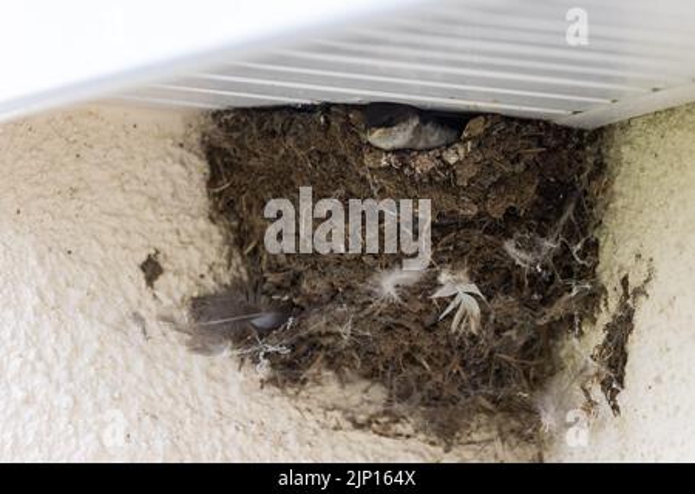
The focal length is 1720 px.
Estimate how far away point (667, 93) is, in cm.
70.0
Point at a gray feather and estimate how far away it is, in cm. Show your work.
Position in the image: (232, 318)
Edge pixels: (189, 328), (288, 307)
Size in the image = sqrt((288 - 189)^2 + (328 - 307)^2) = 101 px
Physical size ≈ 4.7 cm
Distance = focal length * physical size / size in the image = 1720 * 4.7 / 101 = 80.0 cm
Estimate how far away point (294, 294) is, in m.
0.80
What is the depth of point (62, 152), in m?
0.77
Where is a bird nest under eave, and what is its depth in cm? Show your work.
Position in the image: (386, 304)
Edge pixels: (232, 240), (593, 280)
Size in the image = sqrt((593 - 232)^2 + (280 - 240)^2) = 363 px
Physical size ≈ 16.5 cm
Distance = focal length * physical size / size in the image = 1720 * 16.5 / 363 = 78.2 cm
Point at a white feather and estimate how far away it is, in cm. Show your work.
Position in the image: (394, 283)
Edge pixels: (374, 290), (423, 272)
Size in the image = sqrt((423 - 374)^2 + (290 - 272)^2) = 52 px
Physical size ≈ 2.4 cm
Distance = focal length * physical size / size in the image = 1720 * 2.4 / 52 = 79.4 cm
